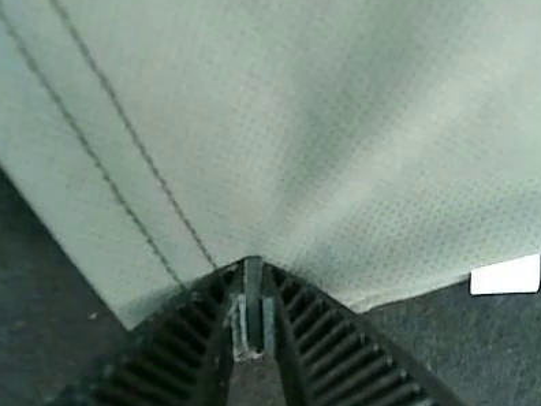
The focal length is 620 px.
[request] What's the range from the camera to the small white tag at pixel x=506, y=275?
A: 6.2 inches B: 3.0 inches
[reply] A
[request] Of the spot at x=127, y=171 and the spot at x=435, y=358, which lies nearer to the camera?
A: the spot at x=127, y=171 B: the spot at x=435, y=358
[reply] A
[request] Tell me the distance from the viewpoint to the grey shirt at pixel x=357, y=78.
A: 11.3 inches B: 5.6 inches C: 22.8 inches
[reply] B
[request] How far is the spot at x=355, y=152 from me, looking through this camera?
A: 12.0 inches B: 5.8 inches
[reply] B
